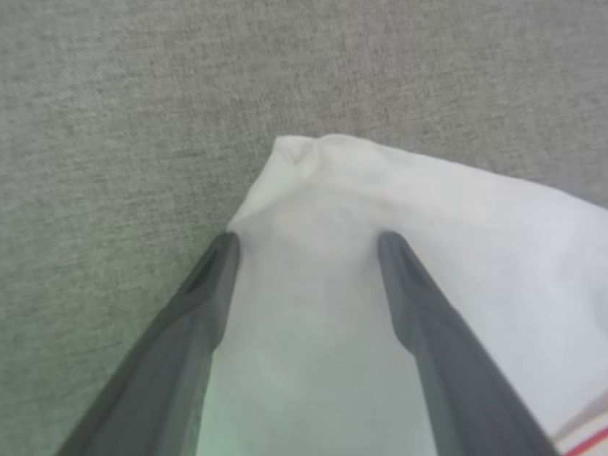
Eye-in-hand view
**In this picture, how far from the camera is the sleeve located at (512,258)? Tell me briefly.**
Roughly 11.2 centimetres.

**depth of point (277,202)
Tell me briefly.**
Estimated at 10.3 centimetres.

**From the camera, how far is point (1,285)? Tell me briefly.**
The depth is 9.3 centimetres.

**Please give distance of point (277,202) from the sleeve located at (512,258). Tell me briefly.**
Around 7.7 centimetres, point to point.

**Compute the depth of point (174,218) in camera coordinates. Tell me briefly.**
Depth: 9.8 centimetres.

**What is the distance between the camera and point (43,453)? Tell me briefly.**
Depth: 9.5 centimetres.

